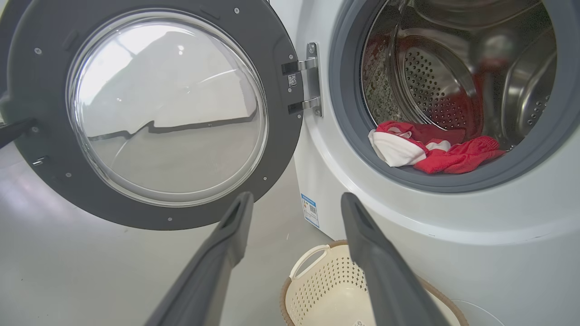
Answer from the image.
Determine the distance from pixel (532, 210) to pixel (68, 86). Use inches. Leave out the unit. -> 22.6
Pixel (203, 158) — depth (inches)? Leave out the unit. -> 15.0
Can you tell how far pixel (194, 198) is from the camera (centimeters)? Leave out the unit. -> 39.6
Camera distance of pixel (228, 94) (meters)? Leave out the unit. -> 0.357
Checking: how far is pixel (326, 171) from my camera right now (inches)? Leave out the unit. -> 19.3
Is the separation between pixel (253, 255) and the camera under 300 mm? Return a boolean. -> False
